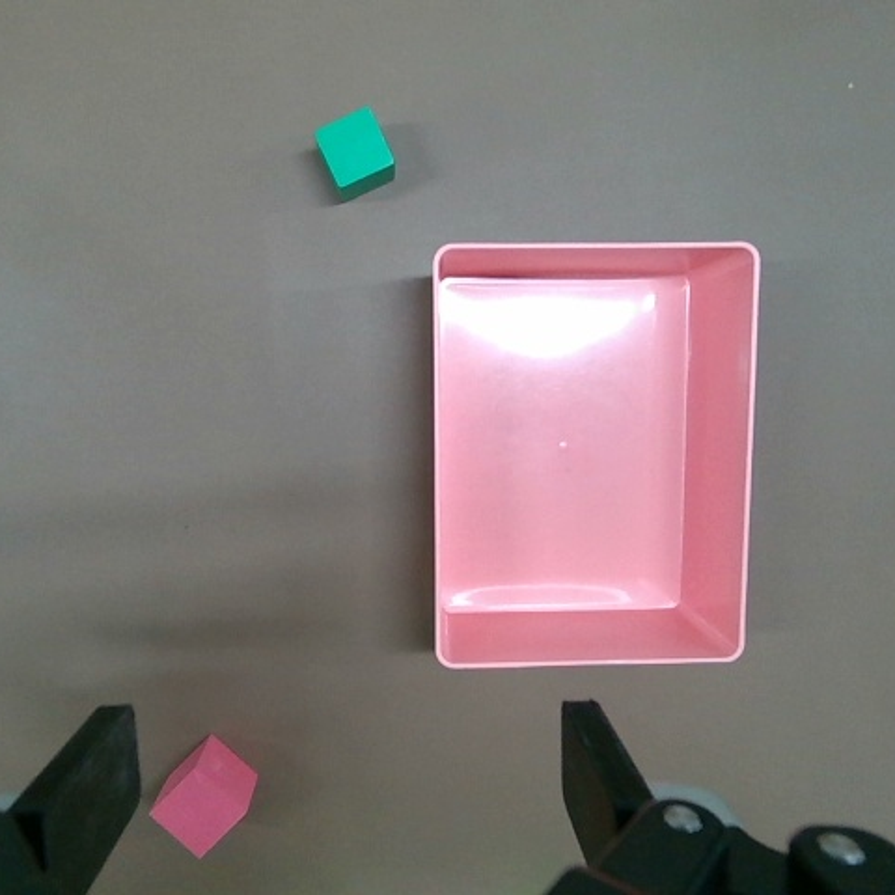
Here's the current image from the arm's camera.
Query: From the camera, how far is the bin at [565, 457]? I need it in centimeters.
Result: 64.4 cm
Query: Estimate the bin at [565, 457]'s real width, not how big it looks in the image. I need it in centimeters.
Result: 25.5 cm
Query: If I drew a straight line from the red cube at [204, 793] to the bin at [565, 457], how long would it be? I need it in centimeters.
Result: 42.5 cm
